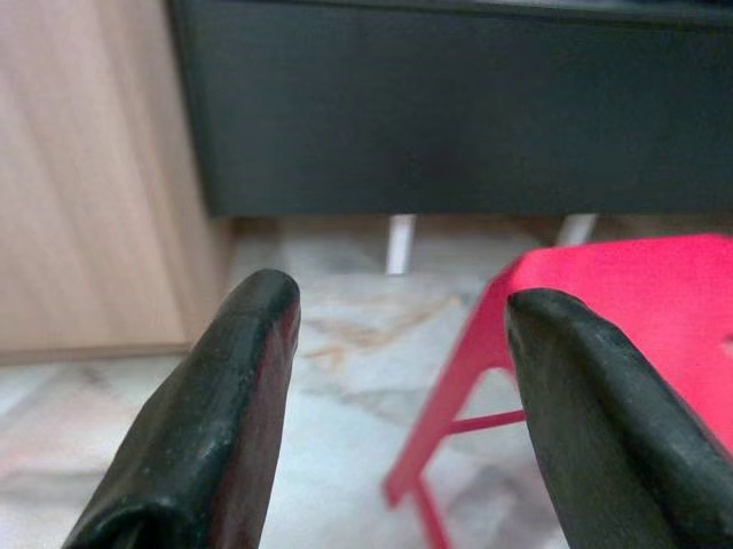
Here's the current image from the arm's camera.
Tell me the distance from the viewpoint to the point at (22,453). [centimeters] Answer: 66.1 cm.
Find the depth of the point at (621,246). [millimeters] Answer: 398 mm.
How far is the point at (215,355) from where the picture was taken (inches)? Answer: 2.6 in.
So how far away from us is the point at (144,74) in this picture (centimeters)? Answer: 51.3 cm.
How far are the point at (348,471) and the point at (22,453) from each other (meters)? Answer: 0.466 m.
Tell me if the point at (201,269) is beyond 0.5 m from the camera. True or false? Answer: True.
